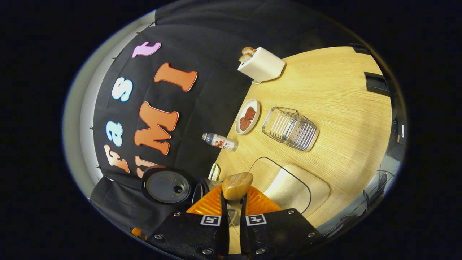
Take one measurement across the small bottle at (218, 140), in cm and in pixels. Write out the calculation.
Physical size: about 19.2 cm
Endpoints: (202, 135), (237, 147)
Size in the image = sqrt((237 - 202)^2 + (147 - 135)^2) = 37 px
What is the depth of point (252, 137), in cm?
51.3
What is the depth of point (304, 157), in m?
0.236
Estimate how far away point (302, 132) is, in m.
0.204
